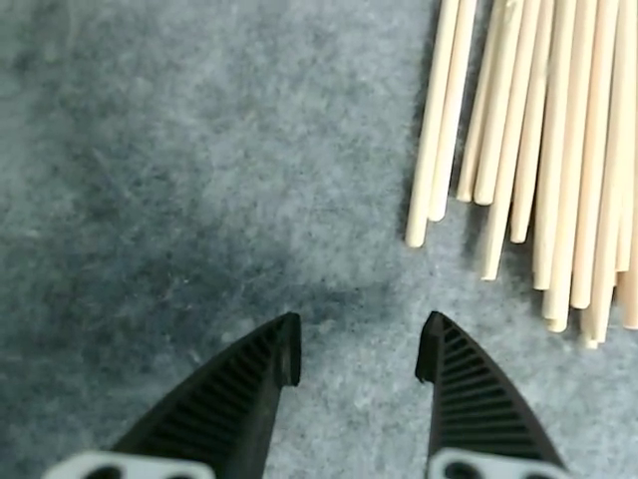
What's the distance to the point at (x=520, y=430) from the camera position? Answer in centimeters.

~8.2 centimeters

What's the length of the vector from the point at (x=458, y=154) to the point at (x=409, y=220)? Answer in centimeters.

~2.8 centimeters

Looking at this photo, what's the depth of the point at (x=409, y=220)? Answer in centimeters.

~13.7 centimeters

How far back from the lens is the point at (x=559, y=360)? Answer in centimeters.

~13.9 centimeters

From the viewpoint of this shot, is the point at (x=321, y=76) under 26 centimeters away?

yes

